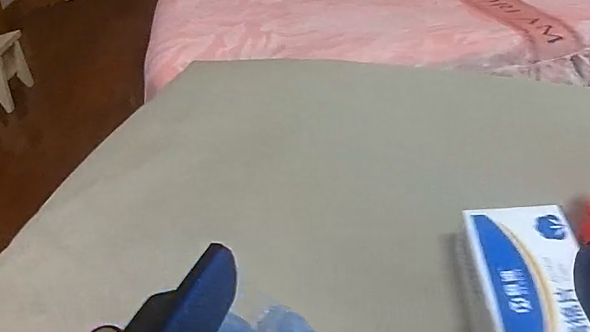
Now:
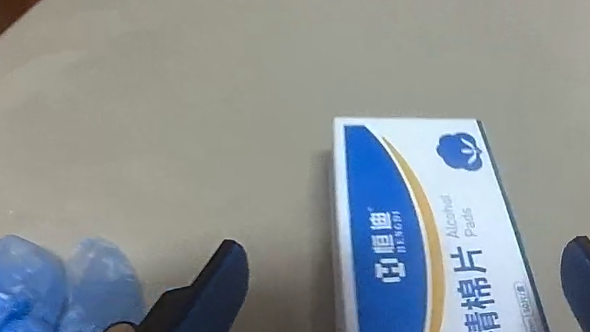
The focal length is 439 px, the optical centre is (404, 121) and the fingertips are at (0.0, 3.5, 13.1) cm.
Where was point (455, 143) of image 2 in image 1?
[546, 222]
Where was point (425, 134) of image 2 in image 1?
[525, 217]
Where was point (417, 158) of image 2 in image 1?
[523, 233]
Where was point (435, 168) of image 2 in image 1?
[535, 239]
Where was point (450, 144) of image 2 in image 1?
[543, 223]
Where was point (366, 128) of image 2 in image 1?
[486, 216]
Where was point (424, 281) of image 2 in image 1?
[541, 310]
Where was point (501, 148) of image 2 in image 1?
[570, 222]
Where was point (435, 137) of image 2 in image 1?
[532, 219]
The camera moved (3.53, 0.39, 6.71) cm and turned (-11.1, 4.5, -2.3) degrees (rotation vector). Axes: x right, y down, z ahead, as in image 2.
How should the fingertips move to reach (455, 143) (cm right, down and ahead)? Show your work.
Same point in image 1: (546, 222)
Lens distortion: too large to triangulate
Depth by eye ≈ 15.1 cm
Right of the camera = (x − centre x) × depth / focal length = (455 − 404) × 15.1 / 439 = 1.8 cm
Down from the camera = (y − centre y) × depth / focal length = (143 − 121) × 15.1 / 439 = 0.8 cm
From the fingertips = (right, down, depth) − fingertips = (1.8, 0.8, 15.1) − (0.0, 3.5, 13.1) = (1.8, -2.7, 2.0) cm
Is that point where the fingertips would close? no
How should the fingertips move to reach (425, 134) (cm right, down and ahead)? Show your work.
Same point in image 1: (525, 217)
Lens distortion: too large to triangulate
Depth by eye ≈ 15.2 cm
Right of the camera = (x − centre x) × depth / focal length = (425 − 404) × 15.2 / 439 = 0.7 cm
Down from the camera = (y − centre y) × depth / focal length = (134 − 121) × 15.2 / 439 = 0.5 cm
From the fingertips = (right, down, depth) − fingertips = (0.7, 0.5, 15.2) − (0.0, 3.5, 13.1) = (0.7, -3.0, 2.1) cm
Is that point where the fingertips would close? no
